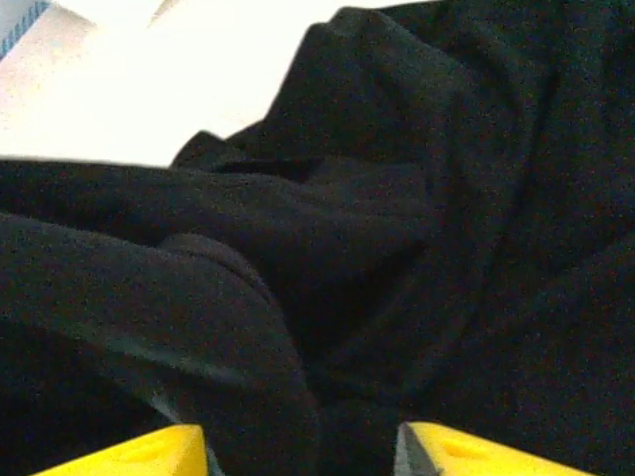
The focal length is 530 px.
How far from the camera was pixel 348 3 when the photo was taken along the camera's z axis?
419 millimetres

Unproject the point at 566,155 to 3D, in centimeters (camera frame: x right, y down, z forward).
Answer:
(12.4, -4.1, 27.0)

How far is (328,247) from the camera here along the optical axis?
0.219m

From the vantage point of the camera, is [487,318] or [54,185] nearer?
[54,185]

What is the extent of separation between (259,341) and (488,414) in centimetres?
17.5

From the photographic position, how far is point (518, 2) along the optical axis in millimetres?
327

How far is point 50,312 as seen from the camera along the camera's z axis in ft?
0.293

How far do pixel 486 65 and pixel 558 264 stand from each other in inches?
5.01

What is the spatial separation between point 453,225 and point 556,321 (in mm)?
66

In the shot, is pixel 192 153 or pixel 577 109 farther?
pixel 192 153

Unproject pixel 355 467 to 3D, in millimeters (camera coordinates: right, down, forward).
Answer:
(17, 102, 234)

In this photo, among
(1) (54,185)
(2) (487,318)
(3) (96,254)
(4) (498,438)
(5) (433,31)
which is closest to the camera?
(3) (96,254)

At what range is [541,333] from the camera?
9.91 inches

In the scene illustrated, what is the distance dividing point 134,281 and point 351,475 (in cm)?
17.7

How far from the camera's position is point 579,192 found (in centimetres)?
26.4

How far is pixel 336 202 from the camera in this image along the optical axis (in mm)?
242

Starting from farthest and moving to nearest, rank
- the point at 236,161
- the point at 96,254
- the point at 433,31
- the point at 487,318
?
the point at 433,31 > the point at 236,161 > the point at 487,318 > the point at 96,254

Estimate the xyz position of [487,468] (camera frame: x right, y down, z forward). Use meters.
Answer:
(0.023, 0.032, 0.072)

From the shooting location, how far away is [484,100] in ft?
0.984

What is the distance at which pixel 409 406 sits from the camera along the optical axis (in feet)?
0.827

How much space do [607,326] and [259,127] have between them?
0.750 feet

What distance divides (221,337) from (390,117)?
0.234m

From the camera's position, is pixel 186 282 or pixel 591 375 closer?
pixel 186 282
